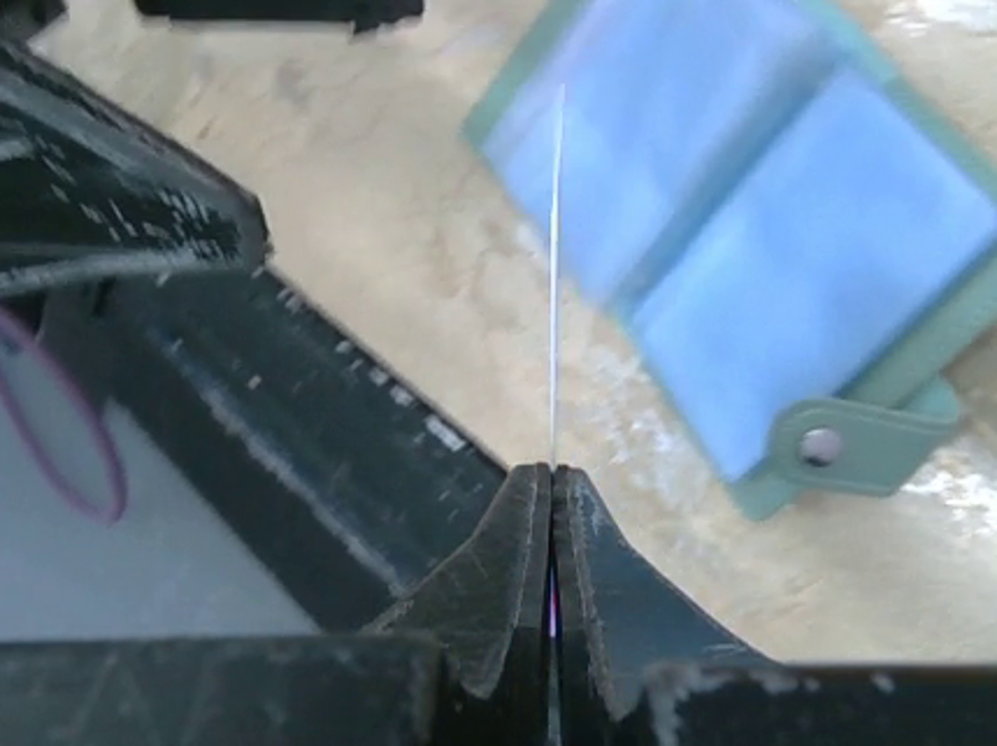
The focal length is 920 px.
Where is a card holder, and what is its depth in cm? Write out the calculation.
Pixel: (793, 235)
Edges: (623, 322), (889, 62)
Apparent size = sqrt((889 - 623)^2 + (322 - 62)^2) = 372 px
Physical size: about 9.8 cm
Distance from the camera = focal length * physical size / apparent size = 920 * 9.8 / 372 = 24.2 cm
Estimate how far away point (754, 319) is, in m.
0.238
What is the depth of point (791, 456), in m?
0.200
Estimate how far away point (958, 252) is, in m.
0.202
